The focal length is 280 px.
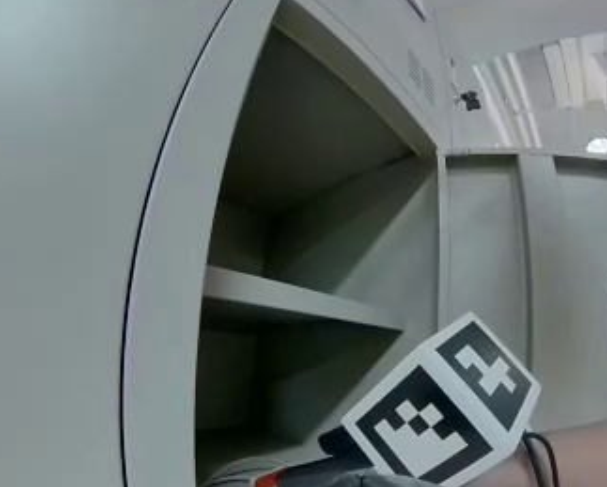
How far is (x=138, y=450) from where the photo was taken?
0.086m

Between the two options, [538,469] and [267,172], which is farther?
[267,172]

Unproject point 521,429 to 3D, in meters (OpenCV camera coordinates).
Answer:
(0.099, 0.079, 0.085)

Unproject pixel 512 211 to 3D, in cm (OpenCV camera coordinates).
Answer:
(23.4, -5.1, 28.4)

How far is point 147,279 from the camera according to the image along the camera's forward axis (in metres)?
0.110

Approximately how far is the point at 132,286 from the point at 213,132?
3.25 inches

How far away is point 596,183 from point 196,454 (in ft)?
2.136

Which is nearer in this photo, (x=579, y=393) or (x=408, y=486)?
(x=408, y=486)

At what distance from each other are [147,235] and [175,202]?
0.064ft

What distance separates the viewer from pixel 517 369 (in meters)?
0.122

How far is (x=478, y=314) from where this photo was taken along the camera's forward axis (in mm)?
263

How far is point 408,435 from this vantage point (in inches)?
4.17

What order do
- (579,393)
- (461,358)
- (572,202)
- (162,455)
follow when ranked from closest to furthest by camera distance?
(162,455) → (461,358) → (579,393) → (572,202)

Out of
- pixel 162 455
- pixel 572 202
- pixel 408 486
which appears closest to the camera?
pixel 408 486

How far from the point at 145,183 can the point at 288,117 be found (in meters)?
0.257

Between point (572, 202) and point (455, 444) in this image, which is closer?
point (455, 444)

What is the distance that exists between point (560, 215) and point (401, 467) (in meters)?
0.322

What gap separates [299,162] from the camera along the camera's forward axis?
44.2 cm

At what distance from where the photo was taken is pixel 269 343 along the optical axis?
1.731 feet

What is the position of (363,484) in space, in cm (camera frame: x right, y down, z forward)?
(1.9, 8.5, 7.5)

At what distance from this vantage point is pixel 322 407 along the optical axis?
0.380 meters

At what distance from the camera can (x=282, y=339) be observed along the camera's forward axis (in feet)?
1.641

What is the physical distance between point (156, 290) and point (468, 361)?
145 millimetres
